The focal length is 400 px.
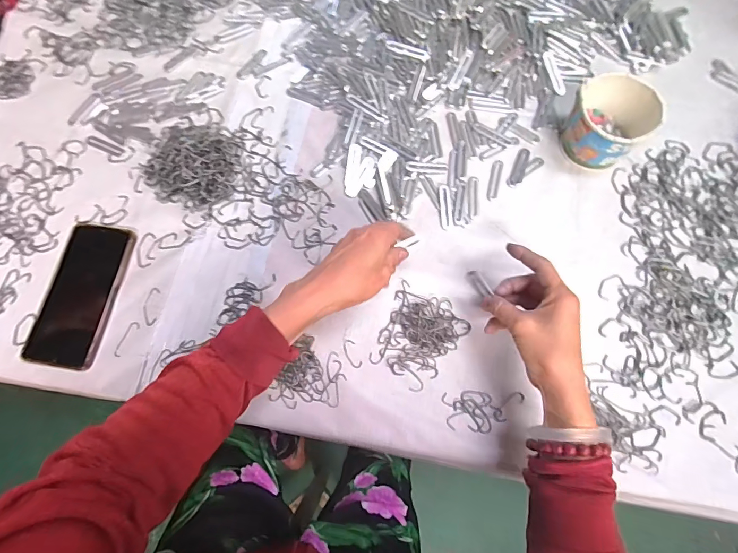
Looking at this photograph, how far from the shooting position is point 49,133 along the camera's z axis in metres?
0.541

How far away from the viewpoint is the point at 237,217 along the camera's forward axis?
1.643 feet

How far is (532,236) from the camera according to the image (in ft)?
1.599

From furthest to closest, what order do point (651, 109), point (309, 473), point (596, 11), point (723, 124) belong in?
point (309, 473) > point (596, 11) > point (723, 124) > point (651, 109)

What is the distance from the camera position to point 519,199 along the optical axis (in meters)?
0.505

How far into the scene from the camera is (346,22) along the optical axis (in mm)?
582

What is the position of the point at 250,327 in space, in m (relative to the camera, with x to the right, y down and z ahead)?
(-0.094, 0.040, 0.317)

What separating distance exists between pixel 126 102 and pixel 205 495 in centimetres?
54.7

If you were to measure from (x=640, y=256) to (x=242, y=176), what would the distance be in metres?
0.498

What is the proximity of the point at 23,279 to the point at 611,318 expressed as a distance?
0.693m

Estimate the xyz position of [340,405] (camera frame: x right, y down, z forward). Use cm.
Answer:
(-3.1, 14.0, 43.5)

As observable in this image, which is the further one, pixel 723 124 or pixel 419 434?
pixel 723 124

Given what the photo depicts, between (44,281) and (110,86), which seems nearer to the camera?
(44,281)

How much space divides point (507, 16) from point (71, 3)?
25.95 inches

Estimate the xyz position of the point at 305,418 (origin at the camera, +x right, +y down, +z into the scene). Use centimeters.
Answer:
(-6.8, 15.2, 43.1)

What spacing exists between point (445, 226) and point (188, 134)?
0.350 meters

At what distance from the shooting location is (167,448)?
11.45 inches

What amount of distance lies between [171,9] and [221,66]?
13.9cm

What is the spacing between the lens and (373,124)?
0.533 meters

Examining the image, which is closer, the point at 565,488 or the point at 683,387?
the point at 565,488

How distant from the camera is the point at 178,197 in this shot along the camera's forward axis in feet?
1.664

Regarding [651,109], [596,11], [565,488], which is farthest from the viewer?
[596,11]

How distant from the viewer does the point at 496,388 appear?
44.2 cm
